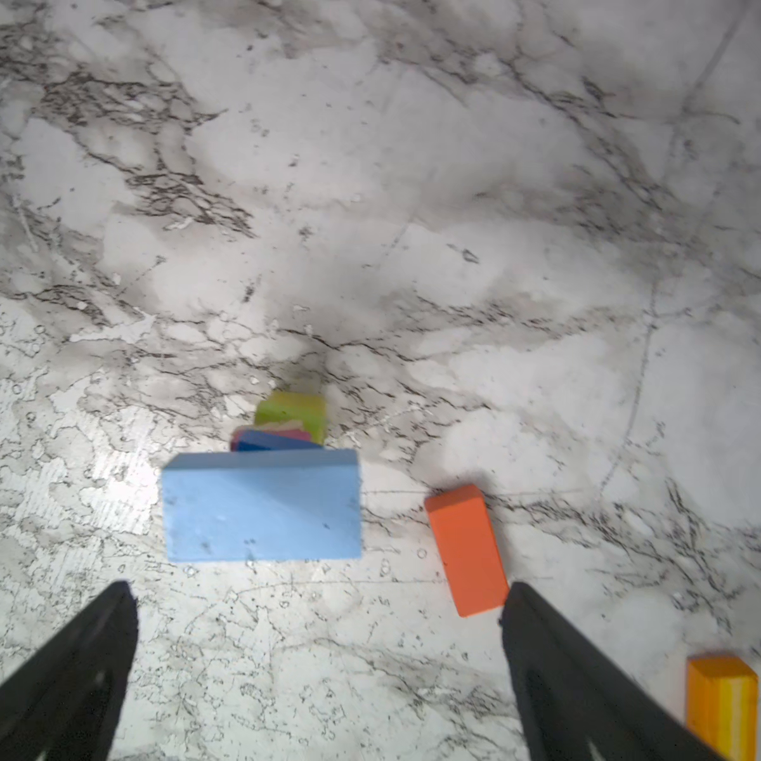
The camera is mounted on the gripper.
[request] Tell me, which is farther from the gripper's fingertips: the yellow-orange lettered block seen at [722, 683] or the orange slab seen at [456, 511]?
[reply] the yellow-orange lettered block
[request] is the robot's hand on the left or right of the blue slab seen at [248, 505] in this shot?
[reply] right
[request] Is it true that advancing the gripper 1.8 cm would make its fingertips undershoot the blue slab seen at [248, 505]?
[reply] yes
[request] To drag the blue slab seen at [248, 505] across to the yellow-orange lettered block seen at [722, 683], does it go up or down in the image?
[reply] down
